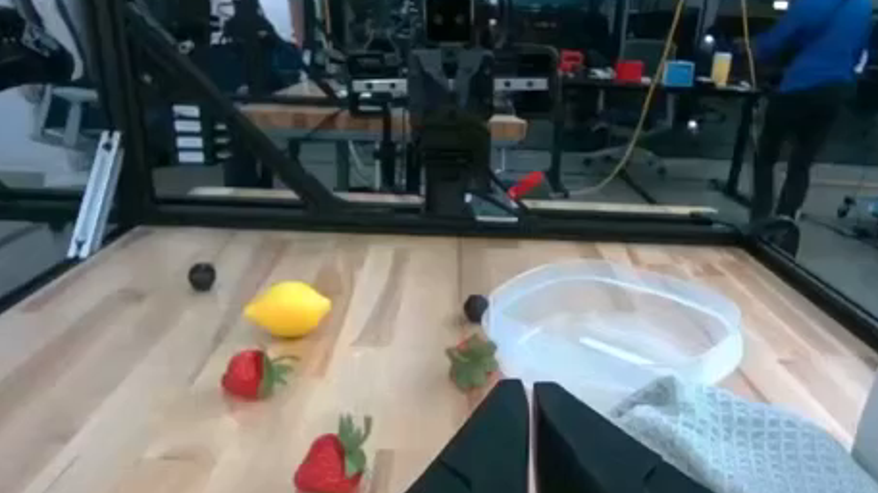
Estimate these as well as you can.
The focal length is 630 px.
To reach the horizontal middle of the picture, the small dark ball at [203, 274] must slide right.
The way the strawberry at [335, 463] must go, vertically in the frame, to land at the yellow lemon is up.
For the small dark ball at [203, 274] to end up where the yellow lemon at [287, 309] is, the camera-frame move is 102 millimeters right, 29 millimeters down and 84 millimeters back.
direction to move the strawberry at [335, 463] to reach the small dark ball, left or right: left
